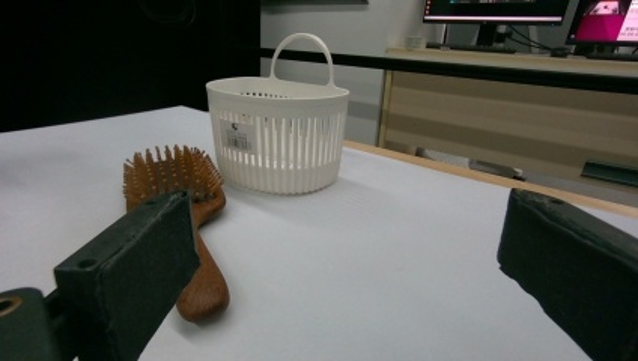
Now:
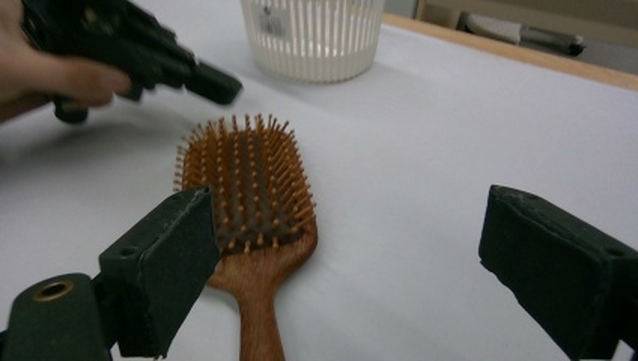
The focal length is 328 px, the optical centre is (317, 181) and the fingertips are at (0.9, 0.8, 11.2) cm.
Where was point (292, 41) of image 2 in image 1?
[257, 155]
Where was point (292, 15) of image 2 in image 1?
[258, 135]
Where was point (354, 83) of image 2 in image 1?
[318, 195]
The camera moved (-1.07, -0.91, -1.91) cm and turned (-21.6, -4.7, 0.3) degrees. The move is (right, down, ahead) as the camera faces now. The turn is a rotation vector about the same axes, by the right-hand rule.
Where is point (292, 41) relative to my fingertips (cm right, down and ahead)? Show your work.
Same point in image 1: (257, 155)
Lens distortion: small
Without the rotation = (257, 155) rotated by (21.6, 4.7, -0.3) degrees = (279, 22)
Parallax in y = 22 - 41 = -19 px
Pixels from centre = 22 - 181 = -159 px
Depth = (focal length * move down - pixels from centre * move ahead) / parallax = (328 * (-0.91) - (-159) * (-1.91)) / (-19) = (-298.48 - 303.69) / (-19) = -602.17 / (-19) = 31.7 cm
Right of the camera = (x - centre x) * depth / focal length = (292 - 317) * 31.7 / 328 = -2.4 cm
Down from the camera = (y - centre y) * depth / focal length = (41 - 181) * 31.7 / 328 = -13.5 cm
From the fingertips = (right, down, depth) - fingertips = (-2.4, -13.5, 31.7) - (0.9, 0.8, 11.2) = (-3.3, -14.3, 20.5) cm
Is that point where the fingertips would close? no
